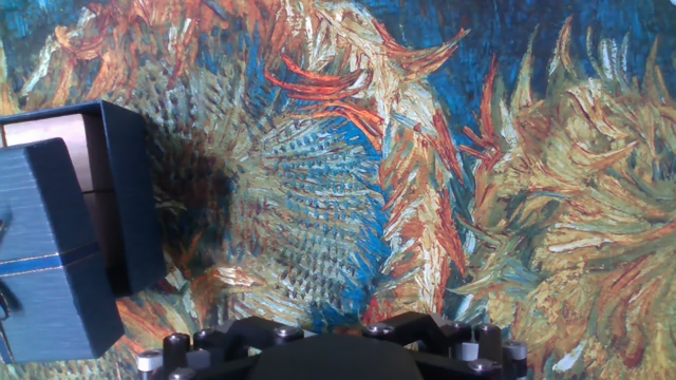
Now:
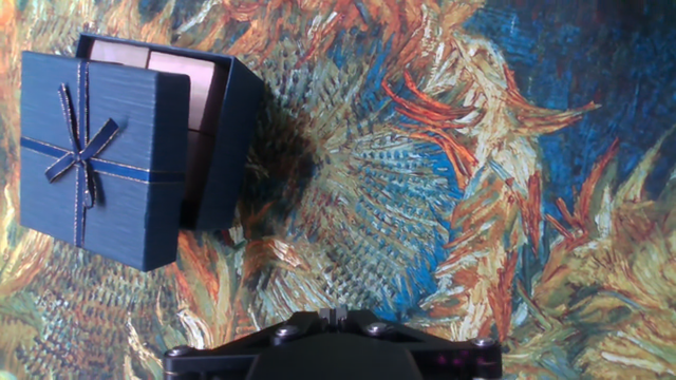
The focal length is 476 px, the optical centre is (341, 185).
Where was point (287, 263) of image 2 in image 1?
[240, 285]
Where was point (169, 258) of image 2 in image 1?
[118, 333]
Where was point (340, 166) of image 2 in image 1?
[256, 171]
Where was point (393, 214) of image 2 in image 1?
[325, 198]
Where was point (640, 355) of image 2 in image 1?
[579, 236]
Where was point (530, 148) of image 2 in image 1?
[424, 90]
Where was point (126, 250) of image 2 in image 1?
[67, 345]
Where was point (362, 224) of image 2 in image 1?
[300, 218]
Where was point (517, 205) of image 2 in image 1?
[431, 146]
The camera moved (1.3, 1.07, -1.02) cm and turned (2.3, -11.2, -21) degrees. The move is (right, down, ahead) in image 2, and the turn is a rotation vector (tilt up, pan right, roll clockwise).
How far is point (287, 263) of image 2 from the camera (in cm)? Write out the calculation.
Match in image 1: (240, 285)
Lens distortion: small
With the camera's turn undone = (240, 285) rotated by (-2.3, 11.2, 21) degrees = (300, 276)
Disparity in x = 300 - 287 = 13 px
Pixels from centre = 300 - 341 = -41 px
Depth = (focal length * move right - pixels from centre * move ahead) / disparity = (476 * 1.3 - (-41) * (-1.02)) / 13 = (618.8 - 41.82) / 13 = 576.98 / 13 = 44.4 cm
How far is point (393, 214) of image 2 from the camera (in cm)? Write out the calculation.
Match in image 1: (325, 198)
Lens distortion: small
With the camera's turn undone = (325, 198) rotated by (-2.3, 11.2, 21) degrees = (409, 227)
Disparity in x = 409 - 393 = 16 px
Pixels from centre = 409 - 341 = 68 px
Depth = (focal length * move right - pixels from centre * move ahead) / disparity = (476 * 1.3 - 68 * (-1.02)) / 16 = (618.8 - (-69.36)) / 16 = 688.16 / 16 = 43.0 cm
